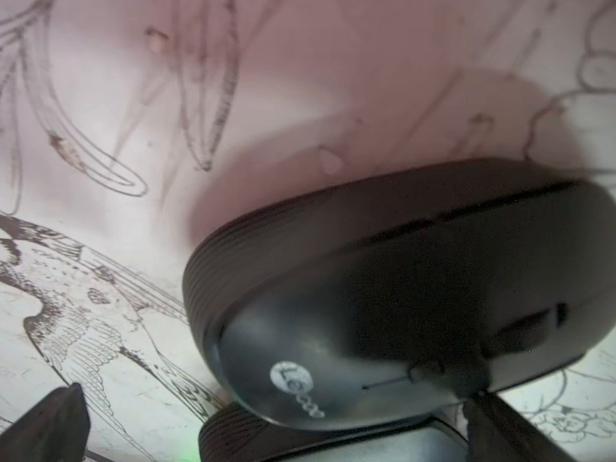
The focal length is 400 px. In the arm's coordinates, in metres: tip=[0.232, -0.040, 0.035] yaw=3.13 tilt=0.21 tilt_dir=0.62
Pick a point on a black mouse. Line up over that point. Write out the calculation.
Black mouse: at (395, 294)
Spot straight below the gripper: (277, 413)
Gap right in the image ≈ 0.023 m
Gap up in the image ≈ 0.036 m
Image right, in the arm's axes = (cos(yaw), sin(yaw)) = (cos(3.13), sin(3.13)) = (-1.000, 0.012)
Image up, in the arm's axes = (-sin(yaw), cos(yaw)) = (-0.012, -1.000)
Move = gap right × image right + gap up × image up = 0.023 × (-1.000, 0.012) + 0.036 × (-0.012, -1.000) = (-0.023, -0.036) m
Goal = tip + move = (0.232, -0.040) + (-0.023, -0.036) = (0.209, -0.076) m
Distance to move = √((-0.023)² + (-0.036)²) = 0.043 m
Lined up to begin with (within 0.02 m)? 0.043 ≥ 0.02, so no
